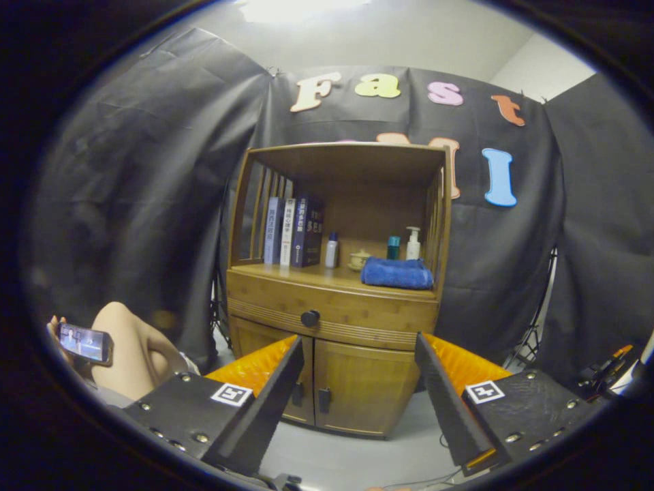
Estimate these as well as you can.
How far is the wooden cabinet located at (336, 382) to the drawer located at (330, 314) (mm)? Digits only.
244
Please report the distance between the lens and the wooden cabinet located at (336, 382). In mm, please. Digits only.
497
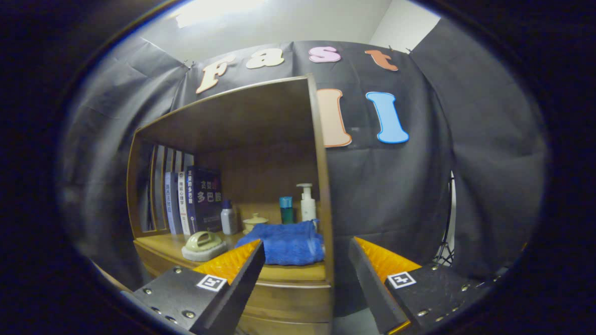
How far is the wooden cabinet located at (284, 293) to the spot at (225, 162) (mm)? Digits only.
583
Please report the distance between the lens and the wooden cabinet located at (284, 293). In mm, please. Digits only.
174
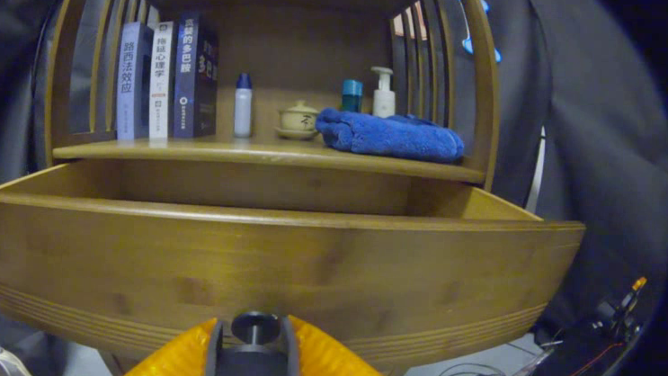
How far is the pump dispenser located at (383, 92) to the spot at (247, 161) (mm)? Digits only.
391
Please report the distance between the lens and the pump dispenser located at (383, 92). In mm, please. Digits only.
566
